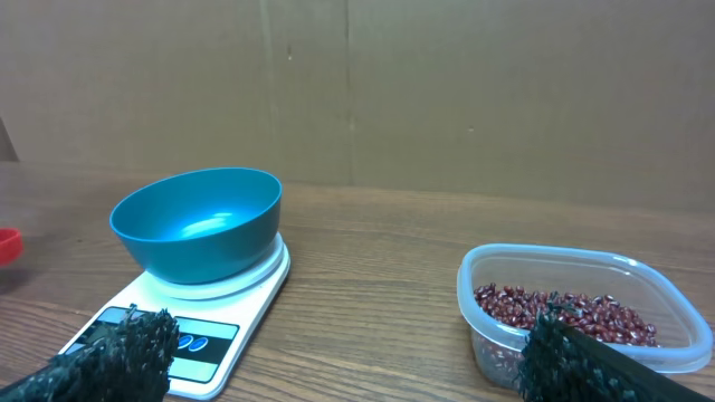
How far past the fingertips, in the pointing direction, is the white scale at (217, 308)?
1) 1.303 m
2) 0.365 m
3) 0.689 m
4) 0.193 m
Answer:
4)
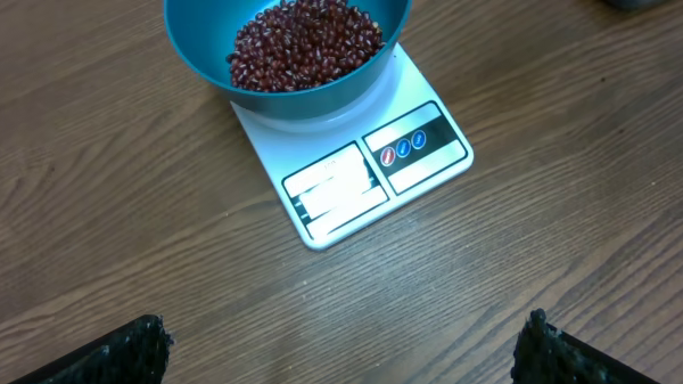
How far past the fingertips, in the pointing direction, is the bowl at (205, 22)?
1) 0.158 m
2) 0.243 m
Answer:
2)
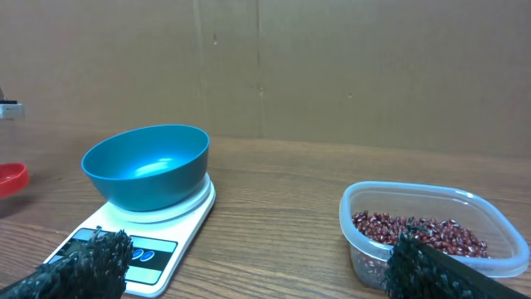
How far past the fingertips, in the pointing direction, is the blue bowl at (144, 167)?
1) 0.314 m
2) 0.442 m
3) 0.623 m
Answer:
1)
